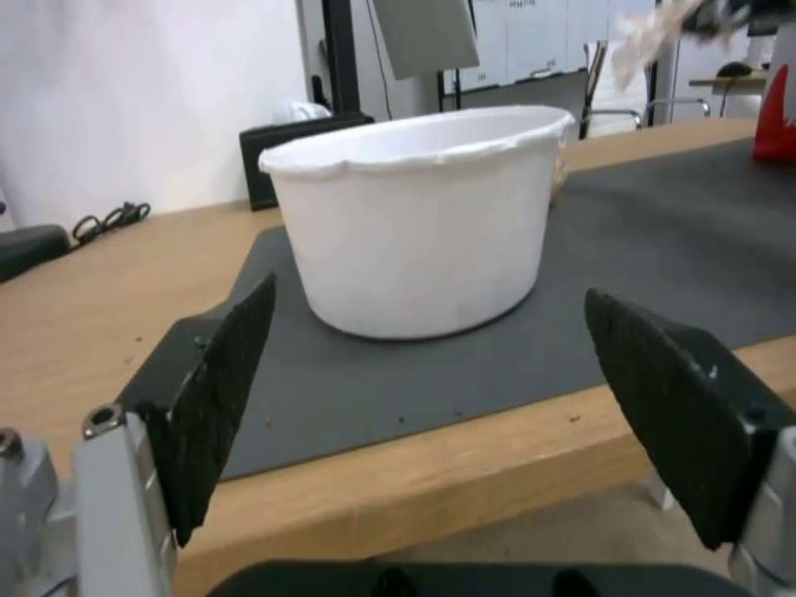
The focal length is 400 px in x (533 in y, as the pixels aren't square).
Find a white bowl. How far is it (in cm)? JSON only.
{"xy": [415, 216], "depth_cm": 22.3}
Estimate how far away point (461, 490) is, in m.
0.185
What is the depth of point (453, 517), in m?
0.188
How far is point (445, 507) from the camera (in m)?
0.186
